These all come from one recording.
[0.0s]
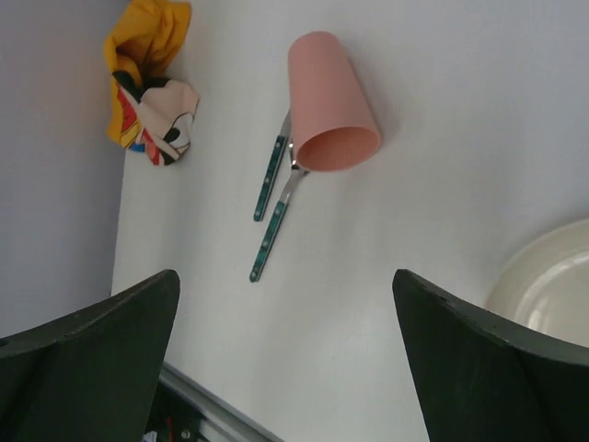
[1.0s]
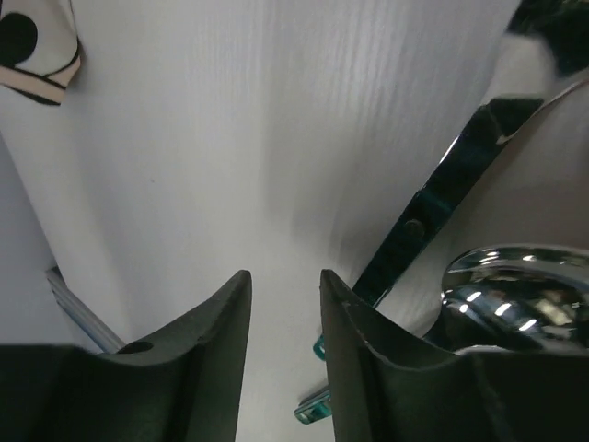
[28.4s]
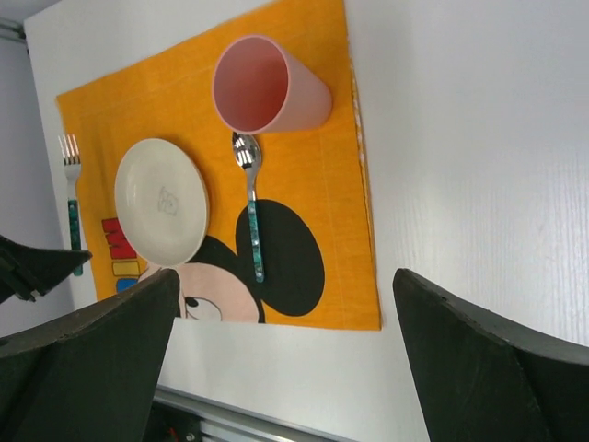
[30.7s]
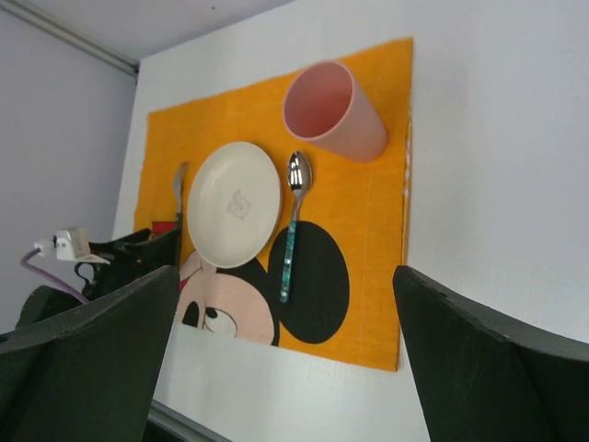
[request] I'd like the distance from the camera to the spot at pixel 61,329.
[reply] 8.3 cm
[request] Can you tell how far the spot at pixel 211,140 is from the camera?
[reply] 64.8 cm
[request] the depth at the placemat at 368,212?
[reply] 45.6 cm
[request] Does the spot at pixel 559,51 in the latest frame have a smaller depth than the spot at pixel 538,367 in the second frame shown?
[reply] No
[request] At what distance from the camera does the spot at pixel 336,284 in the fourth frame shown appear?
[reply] 46.5 cm
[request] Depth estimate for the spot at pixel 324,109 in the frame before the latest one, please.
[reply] 40.2 cm
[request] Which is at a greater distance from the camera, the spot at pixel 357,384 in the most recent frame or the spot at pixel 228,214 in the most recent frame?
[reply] The spot at pixel 228,214 in the most recent frame
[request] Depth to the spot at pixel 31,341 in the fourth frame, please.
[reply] 7.4 cm
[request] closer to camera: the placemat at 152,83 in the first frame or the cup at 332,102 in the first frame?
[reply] The cup
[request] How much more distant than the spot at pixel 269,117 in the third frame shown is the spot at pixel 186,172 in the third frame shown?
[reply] 13.3 cm
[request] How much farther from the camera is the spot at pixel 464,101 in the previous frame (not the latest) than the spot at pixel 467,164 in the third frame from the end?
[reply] 26.1 cm
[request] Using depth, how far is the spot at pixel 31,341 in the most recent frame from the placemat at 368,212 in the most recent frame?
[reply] 41.2 cm
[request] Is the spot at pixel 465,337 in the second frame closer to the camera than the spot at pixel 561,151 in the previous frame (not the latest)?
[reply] Yes
